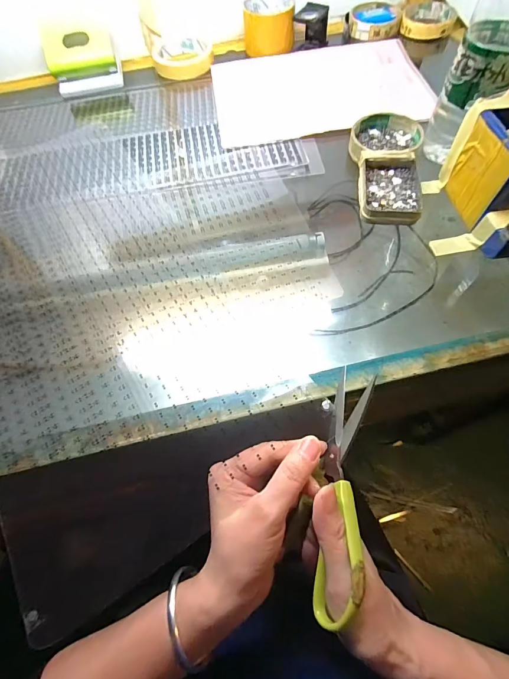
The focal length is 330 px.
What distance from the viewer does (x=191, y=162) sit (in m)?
0.425

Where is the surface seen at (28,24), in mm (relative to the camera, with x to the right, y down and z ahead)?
(-377, -526, 554)

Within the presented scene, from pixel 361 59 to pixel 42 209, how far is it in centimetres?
52.3

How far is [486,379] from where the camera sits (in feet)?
3.169

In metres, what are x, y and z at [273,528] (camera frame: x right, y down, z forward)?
(0.012, 0.120, 0.212)

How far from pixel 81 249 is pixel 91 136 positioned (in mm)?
209

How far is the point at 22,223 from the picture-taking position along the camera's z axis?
0.384m

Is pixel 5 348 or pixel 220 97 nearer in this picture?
pixel 5 348

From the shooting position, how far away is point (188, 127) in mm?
460

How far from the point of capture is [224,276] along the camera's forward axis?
33.4cm

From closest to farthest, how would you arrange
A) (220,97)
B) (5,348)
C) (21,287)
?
(5,348), (21,287), (220,97)

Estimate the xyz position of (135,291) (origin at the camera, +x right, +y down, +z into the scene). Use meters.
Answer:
(-0.119, -0.048, 0.332)

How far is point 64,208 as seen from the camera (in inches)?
15.54

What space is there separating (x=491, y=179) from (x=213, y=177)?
293mm

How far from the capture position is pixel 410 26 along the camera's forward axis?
1.764 feet

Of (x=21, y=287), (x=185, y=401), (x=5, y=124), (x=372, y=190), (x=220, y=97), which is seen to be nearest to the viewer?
(x=185, y=401)

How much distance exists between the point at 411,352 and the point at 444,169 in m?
0.222

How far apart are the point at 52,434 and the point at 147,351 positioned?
10.0 centimetres

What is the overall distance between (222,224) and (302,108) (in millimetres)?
246

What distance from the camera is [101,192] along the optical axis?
0.407m

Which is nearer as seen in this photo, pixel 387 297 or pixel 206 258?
pixel 206 258

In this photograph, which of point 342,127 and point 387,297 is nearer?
point 342,127

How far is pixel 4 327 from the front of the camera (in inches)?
12.54
